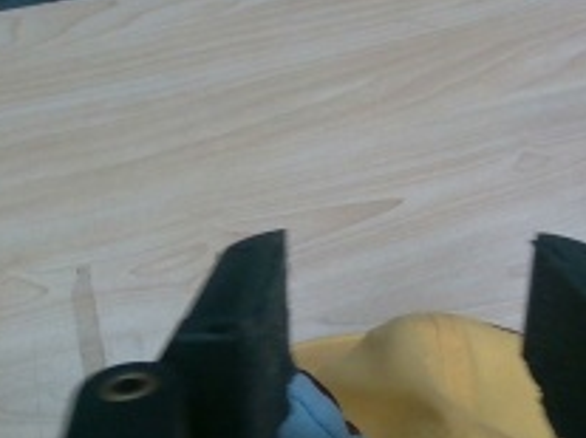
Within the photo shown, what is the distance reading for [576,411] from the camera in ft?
0.26

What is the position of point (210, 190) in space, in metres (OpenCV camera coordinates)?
(-0.040, -0.014, 0.315)

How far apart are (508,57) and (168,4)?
0.675ft

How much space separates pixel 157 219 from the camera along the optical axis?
0.31 m

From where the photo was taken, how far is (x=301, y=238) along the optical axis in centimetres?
29.7

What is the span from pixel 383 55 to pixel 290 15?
6.4cm

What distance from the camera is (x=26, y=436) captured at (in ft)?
0.84

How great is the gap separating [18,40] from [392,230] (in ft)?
0.81

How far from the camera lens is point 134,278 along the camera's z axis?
291 mm

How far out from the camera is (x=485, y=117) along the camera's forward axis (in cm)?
33.2

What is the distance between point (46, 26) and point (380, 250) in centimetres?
24.3

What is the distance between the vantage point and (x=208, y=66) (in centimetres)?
36.1

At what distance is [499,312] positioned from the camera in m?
0.27

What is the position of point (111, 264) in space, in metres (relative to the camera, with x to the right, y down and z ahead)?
(-0.084, 0.022, 0.296)

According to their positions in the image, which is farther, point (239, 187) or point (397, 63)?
point (397, 63)

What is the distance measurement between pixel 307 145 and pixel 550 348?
247 millimetres

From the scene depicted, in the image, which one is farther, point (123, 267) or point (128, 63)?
point (128, 63)

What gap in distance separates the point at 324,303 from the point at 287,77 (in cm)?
14.1

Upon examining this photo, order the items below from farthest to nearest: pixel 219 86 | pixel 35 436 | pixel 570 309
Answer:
pixel 219 86 > pixel 35 436 > pixel 570 309

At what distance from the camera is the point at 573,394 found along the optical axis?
82 mm

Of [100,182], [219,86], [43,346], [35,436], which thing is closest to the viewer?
[35,436]

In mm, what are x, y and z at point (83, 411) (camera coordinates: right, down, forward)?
(-23, 21, 68)
